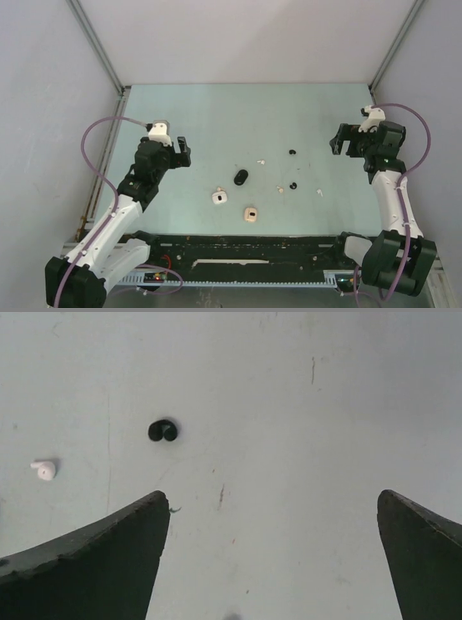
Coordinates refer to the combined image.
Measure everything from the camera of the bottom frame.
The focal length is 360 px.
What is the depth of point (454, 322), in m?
0.309
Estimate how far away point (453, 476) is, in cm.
28.9
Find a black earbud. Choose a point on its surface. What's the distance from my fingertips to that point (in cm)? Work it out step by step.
Where the fingertips would meet: pixel (270, 496), depth: about 14.9 cm
Black earbud: pixel (162, 430), depth: about 33.6 cm
Ahead = object depth - fingertip depth = 33.6 - 14.9 = 18.7 cm
Right of the fingertips: about -10.3 cm
Down from the fingertips: about -4.0 cm
Total distance = sqrt(ahead^2 + right^2 + down^2) = sqrt(18.7^2 + (-10.3)^2 + (-4.0)^2) = 21.7 cm
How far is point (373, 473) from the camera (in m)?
0.301
